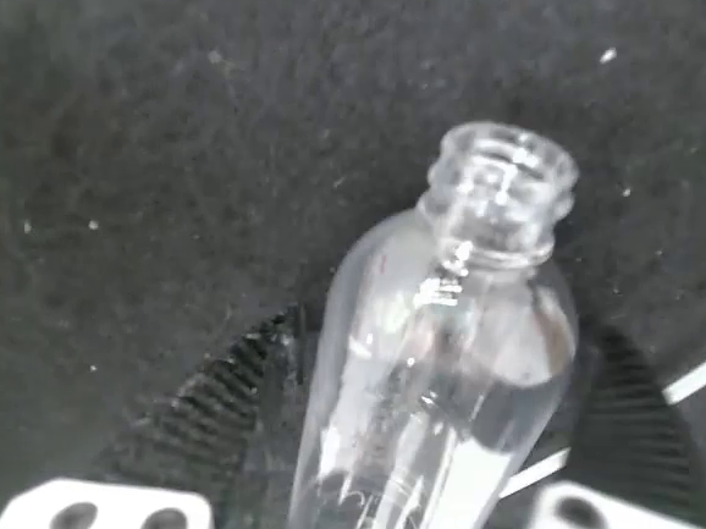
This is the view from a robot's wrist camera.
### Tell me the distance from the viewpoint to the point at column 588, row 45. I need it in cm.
Around 8.4 cm.

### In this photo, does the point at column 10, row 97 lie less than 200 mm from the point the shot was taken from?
Yes

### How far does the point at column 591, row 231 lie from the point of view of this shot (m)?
The point at column 591, row 231 sits about 0.105 m away.

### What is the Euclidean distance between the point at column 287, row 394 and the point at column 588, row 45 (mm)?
About 85 mm, straight-line.

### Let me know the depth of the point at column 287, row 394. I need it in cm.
Roughly 11.7 cm.

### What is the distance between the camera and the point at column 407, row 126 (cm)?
Approximately 9.2 cm.

